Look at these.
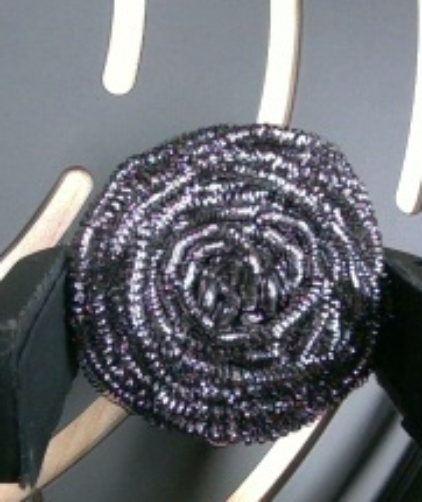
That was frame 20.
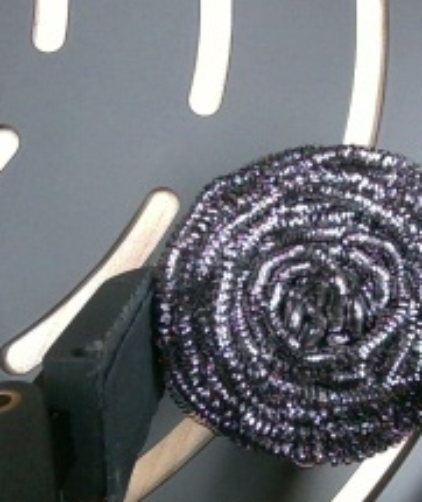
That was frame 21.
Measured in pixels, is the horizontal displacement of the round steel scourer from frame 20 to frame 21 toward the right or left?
Right.

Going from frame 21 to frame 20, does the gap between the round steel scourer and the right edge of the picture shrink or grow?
Grow.

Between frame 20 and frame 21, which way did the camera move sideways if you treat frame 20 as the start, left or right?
Left.

